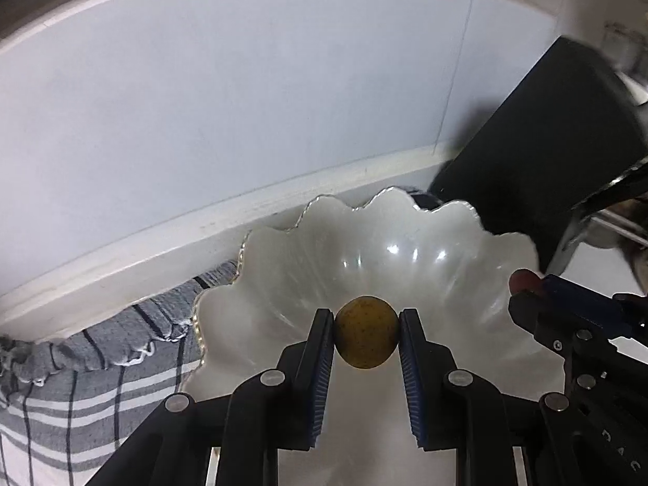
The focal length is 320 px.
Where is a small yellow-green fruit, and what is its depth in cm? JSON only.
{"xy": [367, 339], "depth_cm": 10.5}
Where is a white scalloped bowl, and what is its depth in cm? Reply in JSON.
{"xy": [285, 262], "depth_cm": 23.5}
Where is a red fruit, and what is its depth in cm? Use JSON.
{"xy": [523, 280], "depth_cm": 15.1}
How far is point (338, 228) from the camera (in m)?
0.258
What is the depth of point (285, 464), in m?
0.162
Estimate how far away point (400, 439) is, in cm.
19.3
